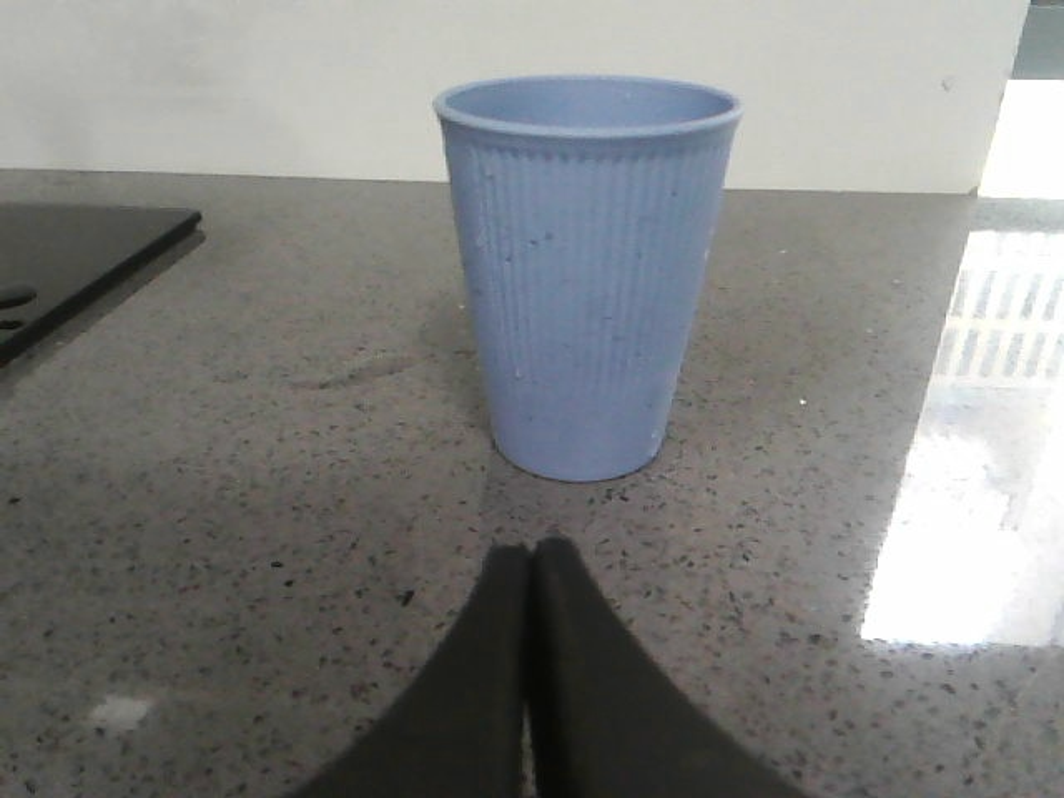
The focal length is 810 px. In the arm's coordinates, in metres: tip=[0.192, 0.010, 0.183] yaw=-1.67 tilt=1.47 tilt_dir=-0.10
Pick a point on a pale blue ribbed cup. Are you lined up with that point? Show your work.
Pale blue ribbed cup: pixel (586, 275)
Where the gripper would land, going straight down: below the picture
Error right in the picture ≈ 0.014 m
Error up in the picture ≈ 0.108 m
Picture right, in the arm's axes = (cos(yaw), sin(yaw)) = (cos(-1.67), sin(-1.67)) = (-0.099, -0.995)
Picture up, in the arm's axes = (-sin(yaw), cos(yaw)) = (0.995, -0.099)
Move = error right · picture right + error up · picture up = 0.014 · (-0.099, -0.995) + 0.108 · (0.995, -0.099) = (0.106, -0.025) m
Goal = tip + move = (0.192, 0.010) + (0.106, -0.025) = (0.298, -0.015) m
Distance to move = √(0.106² + (-0.025)²) = 0.109 m
Lined up (within 0.02 m)? 0.109 ≥ 0.02, so no
